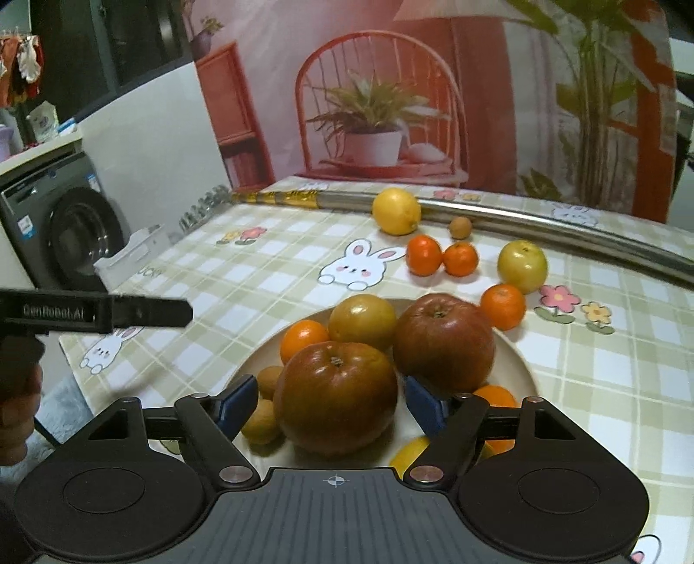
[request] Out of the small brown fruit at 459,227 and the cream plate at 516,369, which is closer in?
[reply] cream plate
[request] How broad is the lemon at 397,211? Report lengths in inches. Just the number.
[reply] 2.3
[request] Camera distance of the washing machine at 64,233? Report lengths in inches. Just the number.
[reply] 41.1
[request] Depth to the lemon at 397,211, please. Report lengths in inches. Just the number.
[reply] 13.7
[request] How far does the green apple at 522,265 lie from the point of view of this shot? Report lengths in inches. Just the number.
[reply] 9.0
